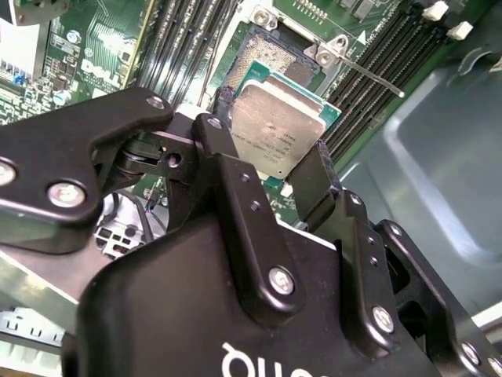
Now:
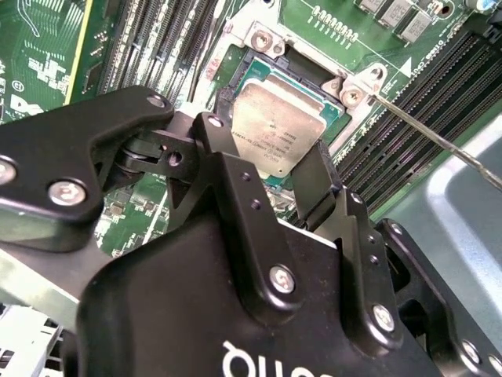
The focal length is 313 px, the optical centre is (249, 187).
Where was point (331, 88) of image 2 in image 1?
[310, 52]
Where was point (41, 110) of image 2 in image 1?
[103, 71]
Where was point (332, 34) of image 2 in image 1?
[310, 13]
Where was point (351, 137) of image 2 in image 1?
[326, 91]
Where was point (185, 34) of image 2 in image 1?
[209, 14]
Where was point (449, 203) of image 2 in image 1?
[397, 138]
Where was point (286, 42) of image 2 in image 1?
[278, 19]
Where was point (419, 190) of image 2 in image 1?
[379, 134]
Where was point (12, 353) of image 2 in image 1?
hidden
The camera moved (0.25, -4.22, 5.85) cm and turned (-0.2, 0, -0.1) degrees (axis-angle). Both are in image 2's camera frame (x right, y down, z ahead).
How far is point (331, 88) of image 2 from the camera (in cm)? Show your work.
In image 1: (310, 52)
Lens distortion: small
Without the rotation = (310, 52) rotated by (0.2, 0, 0.1) degrees = (310, 51)
Parallax in y = 51 - 88 = -37 px
Pixels from centre = 51 - 187 = -136 px
Depth = (focal length * move down - pixels from centre * move ahead) / parallax = (313 * (-4.22) - (-136) * 5.85) / (-37) = (-1320.86 - (-795.6)) / (-37) = -525.26 / (-37) = 14.2 cm
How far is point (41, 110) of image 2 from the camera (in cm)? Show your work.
In image 1: (103, 71)
Lens distortion: small
Without the rotation = (103, 71) rotated by (0.2, 0, 0.1) degrees = (103, 70)
Parallax in x = 103 - 41 = 62 px
Pixels from centre = 103 - 249 = -146 px
Depth = (focal length * move right - pixels from centre * move ahead) / parallax = (313 * 0.25 - (-146) * 5.85) / 62 = (78.25 - (-854.1)) / 62 = 932.35 / 62 = 15.0 cm
